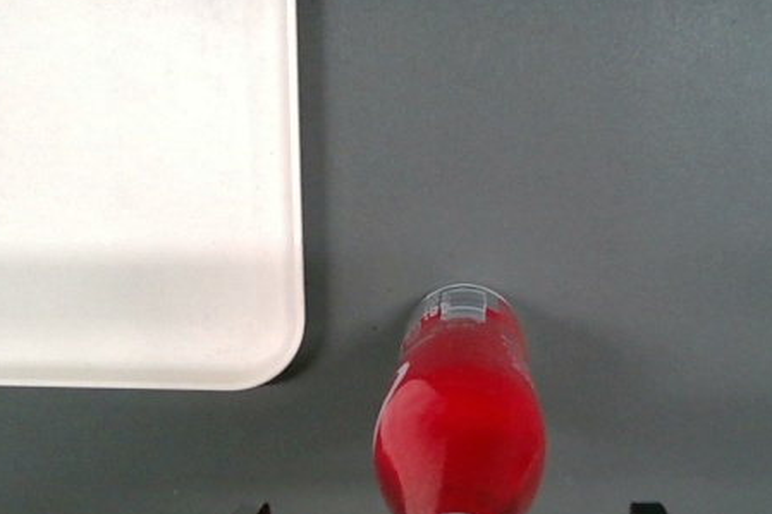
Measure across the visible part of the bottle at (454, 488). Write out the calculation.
Actual size ≈ 4.0 cm
Edges: (382, 488), (537, 488)
Size in the image = 537 − 382 = 155 px
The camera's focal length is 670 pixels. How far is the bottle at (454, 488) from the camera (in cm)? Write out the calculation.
Depth = focal length × actual size / size in the image = 670 × 4.0 / 155 = 17.3 cm
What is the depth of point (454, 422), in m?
0.175
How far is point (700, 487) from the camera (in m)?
0.324
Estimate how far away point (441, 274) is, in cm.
29.1
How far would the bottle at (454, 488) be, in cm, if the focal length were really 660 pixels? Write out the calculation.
Depth = focal length × actual size / size in the image = 660 × 4.0 / 155 = 17.0 cm
